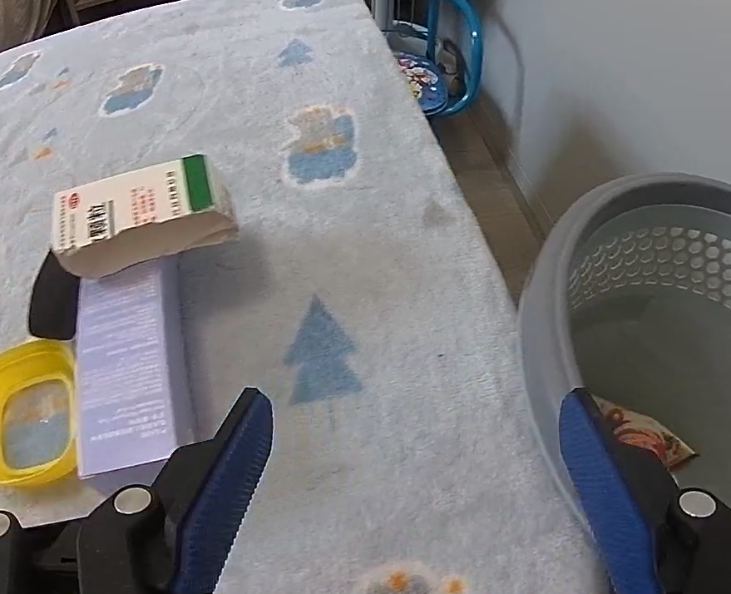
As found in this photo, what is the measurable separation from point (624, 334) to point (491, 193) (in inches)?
25.34

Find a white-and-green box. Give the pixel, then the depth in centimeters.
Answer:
(139, 213), 20.7 centimeters

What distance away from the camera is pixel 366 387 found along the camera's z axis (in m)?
0.219

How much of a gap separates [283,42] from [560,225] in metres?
0.326

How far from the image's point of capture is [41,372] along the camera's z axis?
219 mm

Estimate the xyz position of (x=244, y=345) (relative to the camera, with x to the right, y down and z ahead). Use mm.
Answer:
(-57, 23, 234)

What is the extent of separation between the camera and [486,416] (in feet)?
0.685

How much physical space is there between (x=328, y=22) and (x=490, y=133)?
66.0 cm

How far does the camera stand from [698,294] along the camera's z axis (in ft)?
1.051

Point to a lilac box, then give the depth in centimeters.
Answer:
(126,371), 18.9 centimeters

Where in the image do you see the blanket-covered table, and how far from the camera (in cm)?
(330, 246), 27.0 cm

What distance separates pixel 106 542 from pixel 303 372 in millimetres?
160

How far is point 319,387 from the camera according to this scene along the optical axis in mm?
220

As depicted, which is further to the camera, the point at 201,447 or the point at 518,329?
the point at 518,329

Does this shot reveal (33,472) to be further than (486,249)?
No

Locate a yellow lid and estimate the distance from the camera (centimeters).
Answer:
[14, 425], 20.5 centimeters

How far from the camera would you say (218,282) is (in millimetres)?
257

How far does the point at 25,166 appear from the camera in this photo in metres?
0.333

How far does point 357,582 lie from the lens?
6.64 inches

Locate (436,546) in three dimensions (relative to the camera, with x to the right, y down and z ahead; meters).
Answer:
(0.025, 0.094, 0.176)
